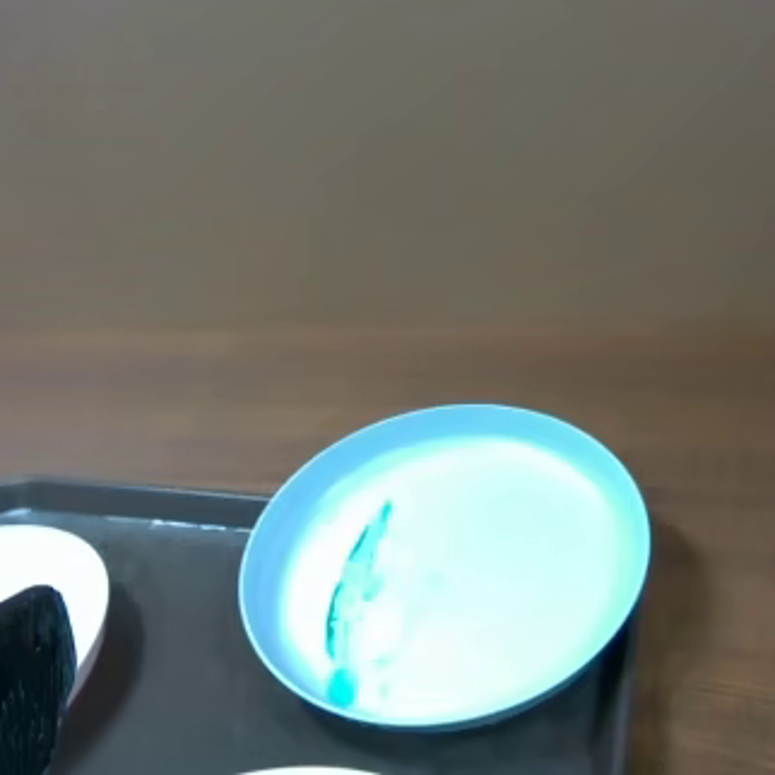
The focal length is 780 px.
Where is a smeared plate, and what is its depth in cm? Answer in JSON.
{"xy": [446, 557], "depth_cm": 36.4}
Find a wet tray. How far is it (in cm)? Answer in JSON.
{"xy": [184, 706], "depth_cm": 32.0}
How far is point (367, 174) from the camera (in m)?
0.604
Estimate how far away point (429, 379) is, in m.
0.565
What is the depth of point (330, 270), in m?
0.648
